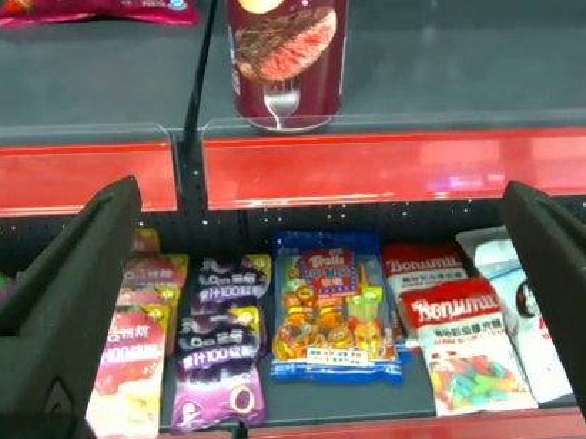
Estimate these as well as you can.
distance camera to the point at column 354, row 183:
27 cm.
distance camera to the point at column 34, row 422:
6 cm.
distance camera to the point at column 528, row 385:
59 cm.
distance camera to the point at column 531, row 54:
35 cm.
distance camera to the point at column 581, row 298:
9 cm.
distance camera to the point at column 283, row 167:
27 cm.
